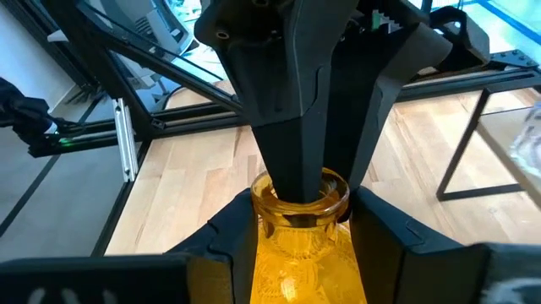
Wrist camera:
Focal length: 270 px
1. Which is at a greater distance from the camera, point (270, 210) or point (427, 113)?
point (427, 113)
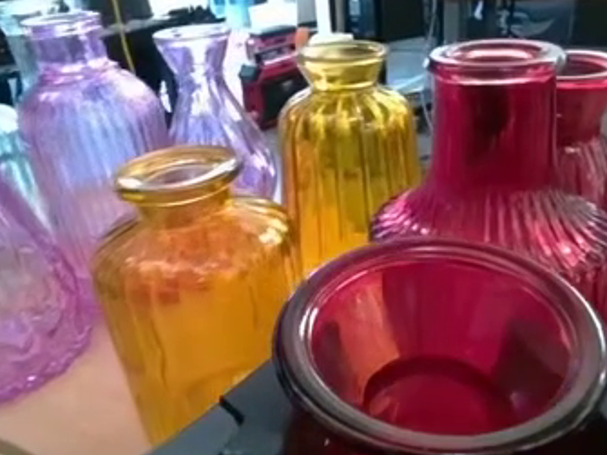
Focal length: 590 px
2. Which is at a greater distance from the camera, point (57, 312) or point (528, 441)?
point (57, 312)
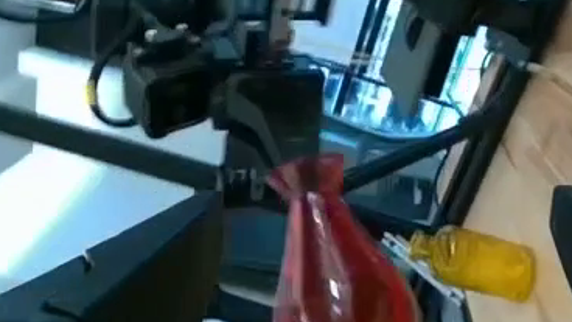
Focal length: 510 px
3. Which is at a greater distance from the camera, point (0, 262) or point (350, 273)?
point (0, 262)
